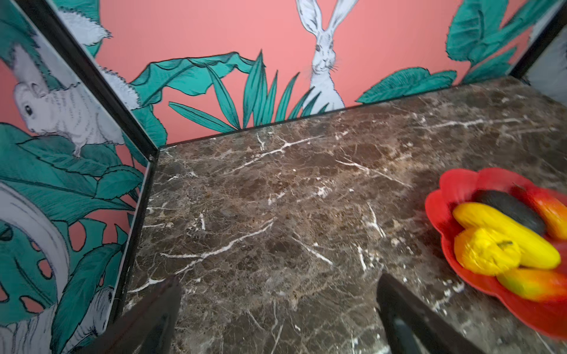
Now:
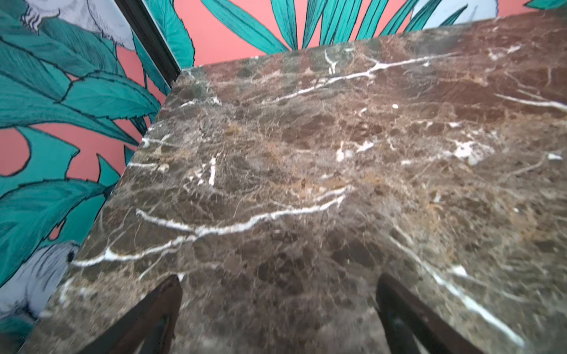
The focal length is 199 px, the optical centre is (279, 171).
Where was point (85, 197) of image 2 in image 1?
[112, 255]
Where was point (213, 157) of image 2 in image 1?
[200, 213]
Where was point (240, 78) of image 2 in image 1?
[206, 155]
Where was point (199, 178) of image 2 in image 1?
[195, 227]
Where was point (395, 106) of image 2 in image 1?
[294, 170]
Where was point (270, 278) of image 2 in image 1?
[243, 267]
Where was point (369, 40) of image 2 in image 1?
[281, 125]
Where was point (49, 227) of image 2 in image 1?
[98, 278]
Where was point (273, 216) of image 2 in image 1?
[240, 239]
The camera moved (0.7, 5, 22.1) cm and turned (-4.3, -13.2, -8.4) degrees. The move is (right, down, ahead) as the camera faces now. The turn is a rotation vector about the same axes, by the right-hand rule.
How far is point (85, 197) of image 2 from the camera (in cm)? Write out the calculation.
Same point in image 1: (112, 255)
Lens distortion: small
With the camera's turn undone = (112, 255) rotated by (4.3, 13.2, 8.4) degrees = (174, 209)
Shift in x = 174 - 85 = 89 px
Pixels from centre = 174 - 279 = -105 px
Depth = (focal length * move right - pixels from centre * move ahead) / shift = (199 * 0.7 - (-105) * 22.1) / 89 = (139.3 - (-2320.5)) / 89 = 2459.8 / 89 = 27.6 cm
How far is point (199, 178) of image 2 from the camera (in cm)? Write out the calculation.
Same point in image 1: (195, 227)
Lens distortion: small
With the camera's turn undone = (195, 227) rotated by (4.3, 13.2, 8.4) degrees = (240, 199)
Shift in x = 240 - 199 = 41 px
Pixels from centre = 240 - 279 = -39 px
Depth = (focal length * move right - pixels from centre * move ahead) / shift = (199 * 0.7 - (-39) * 22.1) / 41 = (139.3 - (-861.9)) / 41 = 1001.2 / 41 = 24.4 cm
